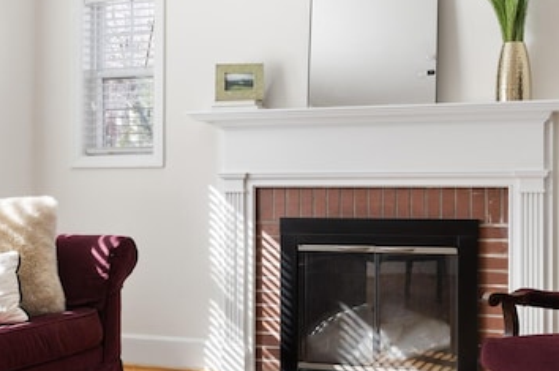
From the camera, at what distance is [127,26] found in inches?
191

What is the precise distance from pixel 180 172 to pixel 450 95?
1.54m

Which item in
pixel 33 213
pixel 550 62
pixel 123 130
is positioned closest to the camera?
pixel 33 213

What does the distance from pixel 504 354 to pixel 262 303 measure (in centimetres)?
181

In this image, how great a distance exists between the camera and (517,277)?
3.98 meters

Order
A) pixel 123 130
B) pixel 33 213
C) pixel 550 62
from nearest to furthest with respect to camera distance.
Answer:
pixel 33 213
pixel 550 62
pixel 123 130

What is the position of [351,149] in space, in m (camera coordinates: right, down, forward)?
(0.37, -0.19, 4.27)

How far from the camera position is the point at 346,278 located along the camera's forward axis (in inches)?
170

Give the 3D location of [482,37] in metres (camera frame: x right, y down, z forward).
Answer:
(1.00, -0.73, 4.13)

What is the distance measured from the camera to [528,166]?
157 inches

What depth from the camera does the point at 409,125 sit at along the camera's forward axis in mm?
4169

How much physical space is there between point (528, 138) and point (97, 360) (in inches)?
88.3

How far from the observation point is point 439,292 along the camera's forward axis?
13.6 feet

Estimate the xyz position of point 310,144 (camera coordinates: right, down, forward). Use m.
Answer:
(0.16, -0.21, 4.35)

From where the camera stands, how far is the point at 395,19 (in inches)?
166

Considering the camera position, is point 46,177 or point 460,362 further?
point 46,177

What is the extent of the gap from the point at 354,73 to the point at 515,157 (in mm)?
913

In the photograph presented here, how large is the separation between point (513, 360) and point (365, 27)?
2.04 m

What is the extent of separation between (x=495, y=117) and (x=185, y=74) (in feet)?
5.67

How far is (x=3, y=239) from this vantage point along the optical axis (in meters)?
3.27

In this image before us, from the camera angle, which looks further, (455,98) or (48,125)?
(48,125)

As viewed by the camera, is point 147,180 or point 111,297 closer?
point 111,297

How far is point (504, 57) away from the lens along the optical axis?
394 cm
